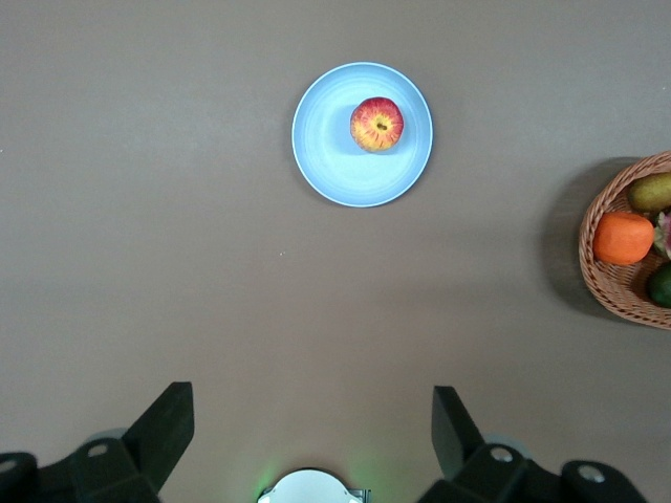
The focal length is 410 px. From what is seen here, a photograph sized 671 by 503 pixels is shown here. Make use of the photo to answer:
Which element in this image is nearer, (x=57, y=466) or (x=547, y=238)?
(x=57, y=466)

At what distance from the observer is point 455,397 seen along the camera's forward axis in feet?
0.446

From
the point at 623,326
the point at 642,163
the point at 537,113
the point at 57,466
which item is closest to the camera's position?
the point at 57,466

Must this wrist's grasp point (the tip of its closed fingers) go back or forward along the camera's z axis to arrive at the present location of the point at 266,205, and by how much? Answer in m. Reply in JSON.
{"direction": "forward", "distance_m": 0.460}

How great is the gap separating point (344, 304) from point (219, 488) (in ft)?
1.383

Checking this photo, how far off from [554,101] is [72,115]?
71.0 centimetres

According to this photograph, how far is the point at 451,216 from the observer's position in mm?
620

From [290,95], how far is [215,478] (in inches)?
26.33

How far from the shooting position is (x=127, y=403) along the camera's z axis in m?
0.703

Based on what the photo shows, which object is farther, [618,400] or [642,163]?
[618,400]

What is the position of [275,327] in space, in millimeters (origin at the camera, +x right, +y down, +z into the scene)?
(-104, 117, 666)

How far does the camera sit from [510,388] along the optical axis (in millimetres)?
677

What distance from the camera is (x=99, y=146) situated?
2.012ft

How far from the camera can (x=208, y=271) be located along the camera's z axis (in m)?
0.649

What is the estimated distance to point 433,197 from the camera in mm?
615

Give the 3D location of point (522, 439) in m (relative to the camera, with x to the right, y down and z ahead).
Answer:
(0.317, 0.317, 0.695)

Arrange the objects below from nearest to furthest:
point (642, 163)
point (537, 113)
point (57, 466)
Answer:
point (57, 466) → point (642, 163) → point (537, 113)

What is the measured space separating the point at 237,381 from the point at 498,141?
0.566 meters

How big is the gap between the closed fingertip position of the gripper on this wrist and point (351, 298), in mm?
488

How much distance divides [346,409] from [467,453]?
61.6cm

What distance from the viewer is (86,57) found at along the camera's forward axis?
0.587 m

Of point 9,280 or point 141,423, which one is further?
point 9,280

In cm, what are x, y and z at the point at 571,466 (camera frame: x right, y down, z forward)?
(5.8, 5.3, 10.0)

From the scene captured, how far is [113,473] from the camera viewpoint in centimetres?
9.8

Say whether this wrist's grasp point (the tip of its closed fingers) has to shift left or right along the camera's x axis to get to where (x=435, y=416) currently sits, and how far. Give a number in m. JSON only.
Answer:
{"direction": "right", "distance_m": 0.045}

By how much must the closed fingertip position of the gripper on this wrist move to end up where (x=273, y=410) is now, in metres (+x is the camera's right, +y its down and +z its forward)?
(-0.103, 0.203, 0.533)

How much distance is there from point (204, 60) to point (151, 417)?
1.917 ft
